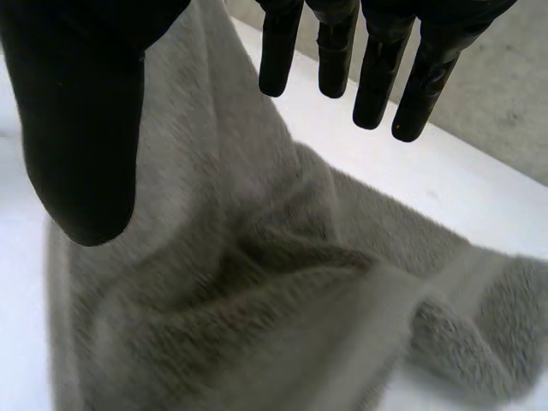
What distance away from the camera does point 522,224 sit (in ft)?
1.556

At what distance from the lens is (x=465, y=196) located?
49.1 cm

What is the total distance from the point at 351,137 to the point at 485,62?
305 mm

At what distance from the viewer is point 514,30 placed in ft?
1.848

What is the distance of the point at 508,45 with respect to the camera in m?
0.573

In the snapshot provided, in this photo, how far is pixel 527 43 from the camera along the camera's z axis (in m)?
0.557

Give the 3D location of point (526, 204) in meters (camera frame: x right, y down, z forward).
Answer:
(0.399, 0.002, 0.522)

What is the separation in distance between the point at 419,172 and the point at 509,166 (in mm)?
247

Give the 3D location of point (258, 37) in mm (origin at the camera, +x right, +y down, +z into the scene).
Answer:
(-32, -411, 834)

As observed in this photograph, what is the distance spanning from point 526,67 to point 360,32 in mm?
313

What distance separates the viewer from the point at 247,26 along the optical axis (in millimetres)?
872

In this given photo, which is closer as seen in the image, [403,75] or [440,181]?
[440,181]

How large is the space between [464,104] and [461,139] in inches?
2.61

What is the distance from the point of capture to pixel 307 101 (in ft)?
1.969

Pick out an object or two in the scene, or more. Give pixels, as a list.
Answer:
- rumpled towel (258, 300)

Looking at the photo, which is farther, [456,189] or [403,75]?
[403,75]

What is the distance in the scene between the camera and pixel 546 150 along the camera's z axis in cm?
58.2
